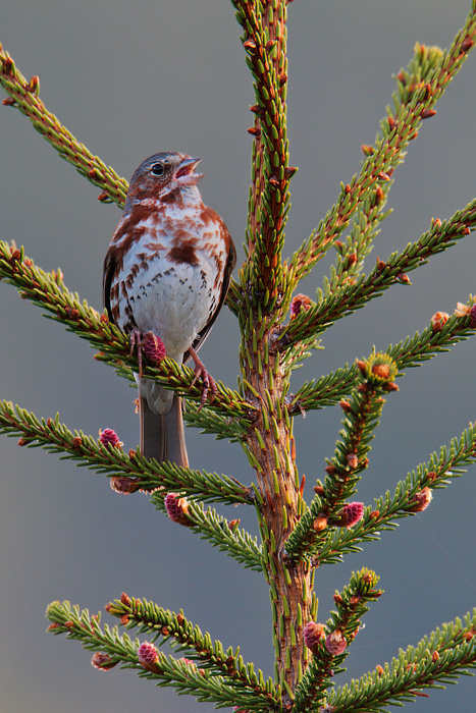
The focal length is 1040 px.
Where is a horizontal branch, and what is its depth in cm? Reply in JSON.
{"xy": [154, 667], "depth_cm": 53.0}
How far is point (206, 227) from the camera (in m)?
0.73
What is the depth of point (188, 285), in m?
0.71
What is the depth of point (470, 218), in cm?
54.2
